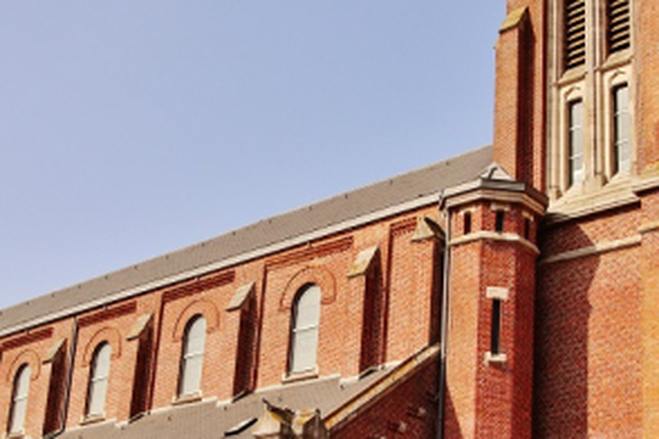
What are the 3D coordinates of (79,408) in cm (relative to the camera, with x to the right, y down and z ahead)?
(-764, 581, 3668)

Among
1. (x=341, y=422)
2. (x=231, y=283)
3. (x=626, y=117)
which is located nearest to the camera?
(x=341, y=422)

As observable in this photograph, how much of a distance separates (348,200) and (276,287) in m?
3.62

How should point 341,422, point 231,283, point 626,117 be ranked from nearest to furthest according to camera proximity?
point 341,422
point 626,117
point 231,283

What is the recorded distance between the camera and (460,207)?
26.8m

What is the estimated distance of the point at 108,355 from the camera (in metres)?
36.8

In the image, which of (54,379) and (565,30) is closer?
(565,30)

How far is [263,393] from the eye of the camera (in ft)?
100

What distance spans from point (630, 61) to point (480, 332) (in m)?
7.78

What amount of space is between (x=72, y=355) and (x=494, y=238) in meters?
17.0

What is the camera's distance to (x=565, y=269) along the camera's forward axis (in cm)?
2657

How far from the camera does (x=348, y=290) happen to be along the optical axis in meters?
29.3

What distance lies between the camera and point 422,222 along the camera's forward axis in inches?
1068

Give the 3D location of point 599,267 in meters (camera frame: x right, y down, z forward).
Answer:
(5.92, 1.06, 26.08)

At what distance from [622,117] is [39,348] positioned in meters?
21.2

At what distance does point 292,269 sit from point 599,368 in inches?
378

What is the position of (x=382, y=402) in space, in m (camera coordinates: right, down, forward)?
(1.08, 3.73, 24.25)

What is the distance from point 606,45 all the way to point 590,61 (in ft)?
1.99

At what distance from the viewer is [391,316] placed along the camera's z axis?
27867mm

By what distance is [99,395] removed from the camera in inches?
1435

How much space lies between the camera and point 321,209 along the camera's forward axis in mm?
34821

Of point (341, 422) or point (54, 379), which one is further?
point (54, 379)
